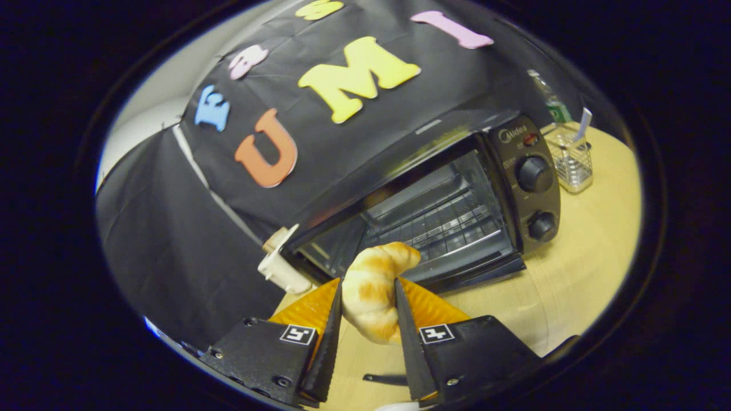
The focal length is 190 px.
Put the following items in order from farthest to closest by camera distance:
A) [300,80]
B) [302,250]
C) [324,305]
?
[300,80] > [302,250] > [324,305]

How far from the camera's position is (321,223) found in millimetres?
208

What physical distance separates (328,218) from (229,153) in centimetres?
77.5

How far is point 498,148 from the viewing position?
11.3 centimetres

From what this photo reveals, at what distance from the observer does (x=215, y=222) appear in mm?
621

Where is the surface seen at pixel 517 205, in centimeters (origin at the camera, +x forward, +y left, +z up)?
(13.1, -14.3, 0.5)

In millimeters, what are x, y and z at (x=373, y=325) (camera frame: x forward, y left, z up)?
(95, -4, -83)

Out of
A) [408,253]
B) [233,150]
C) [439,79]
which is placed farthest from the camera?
[233,150]

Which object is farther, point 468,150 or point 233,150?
point 233,150

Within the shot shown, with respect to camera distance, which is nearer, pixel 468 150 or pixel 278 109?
pixel 468 150

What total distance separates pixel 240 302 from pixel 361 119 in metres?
1.068

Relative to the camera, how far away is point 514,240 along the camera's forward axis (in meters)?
0.160

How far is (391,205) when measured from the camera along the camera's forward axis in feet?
1.534

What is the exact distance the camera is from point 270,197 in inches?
27.88

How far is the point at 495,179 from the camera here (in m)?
0.132

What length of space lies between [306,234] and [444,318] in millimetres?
194

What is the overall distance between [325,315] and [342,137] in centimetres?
59.7

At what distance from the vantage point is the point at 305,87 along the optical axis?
49.4 centimetres

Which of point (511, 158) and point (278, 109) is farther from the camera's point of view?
point (278, 109)

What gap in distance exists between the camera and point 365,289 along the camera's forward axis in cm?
11.0

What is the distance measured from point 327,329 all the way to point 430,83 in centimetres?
62.7

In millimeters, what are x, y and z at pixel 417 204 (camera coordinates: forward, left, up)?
(433, -121, 16)

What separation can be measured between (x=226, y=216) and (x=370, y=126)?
73.5cm
